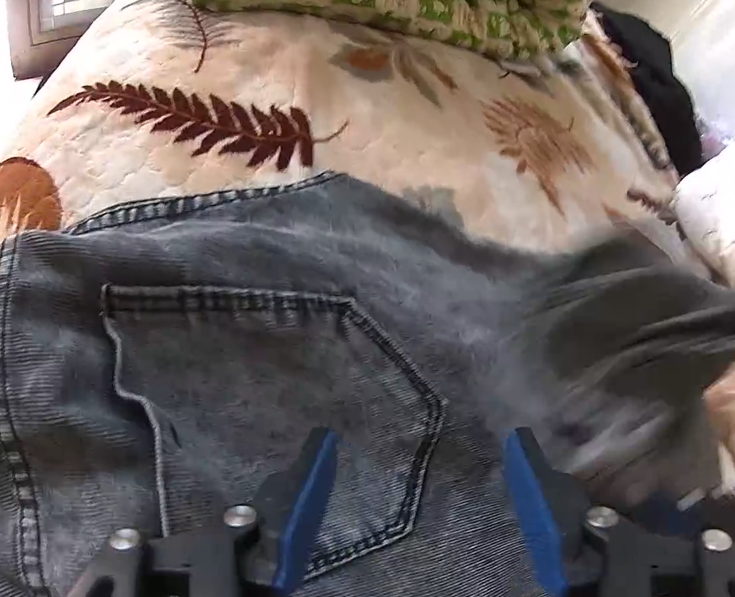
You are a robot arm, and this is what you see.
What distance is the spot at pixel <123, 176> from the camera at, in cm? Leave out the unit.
19.8
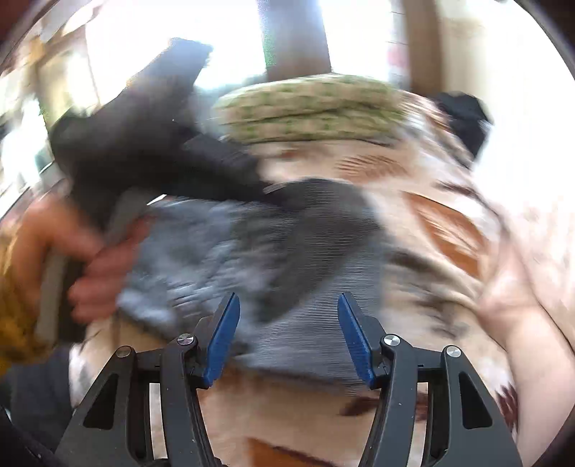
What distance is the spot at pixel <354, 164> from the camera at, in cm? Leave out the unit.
40.4
